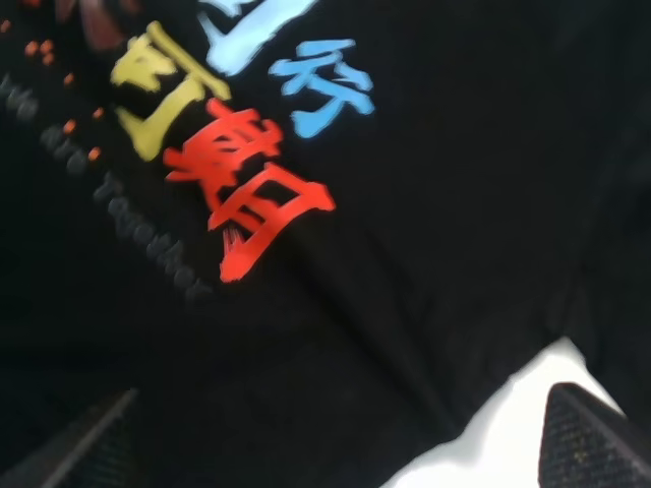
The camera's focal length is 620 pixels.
What's the distance from my viewpoint to point 570,38? No need to be exact.
=> roughly 0.27 m
Can you measure point 570,38 to point 179,293? No need to be exact.
=> roughly 0.20 m
camera to point 588,102 distance pls
No need to be exact.
=> roughly 0.27 m
Camera distance of point 569,260? No need to be exact.
=> roughly 0.27 m
What's the depth to point 421,44? No need to be exact.
=> roughly 0.27 m
How far does point 179,293 lie from the point of view of this shot? No need to be exact.
=> roughly 0.27 m
